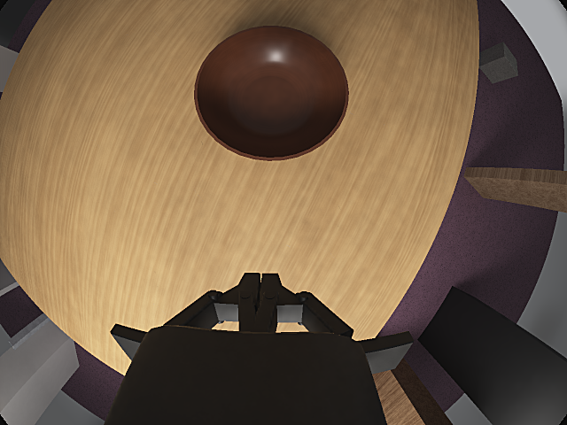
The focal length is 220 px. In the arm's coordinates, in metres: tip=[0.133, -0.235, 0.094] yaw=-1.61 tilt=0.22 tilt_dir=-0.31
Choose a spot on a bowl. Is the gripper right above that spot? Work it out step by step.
Bowl: at (271, 93)
Where the gripper would land: (263, 228)
Gap right in the image ≈ 0.008 m
Gap up in the image ≈ 0.149 m
Image right, in the arm's axes = (cos(yaw), sin(yaw)) = (cos(-1.61), sin(-1.61)) = (-0.039, -0.999)
Image up, in the arm's axes = (-sin(yaw), cos(yaw)) = (0.999, -0.039)
Move = gap right × image right + gap up × image up = 0.008 × (-0.039, -0.999) + 0.149 × (0.999, -0.039) = (0.149, -0.014) m
New position = tip + move = (0.133, -0.235) + (0.149, -0.014) = (0.282, -0.249) m
Length of the move = √(0.149² + (-0.014)²) = 0.150 m
Lined up (within 0.02 m)? 0.150 ≥ 0.02, so no
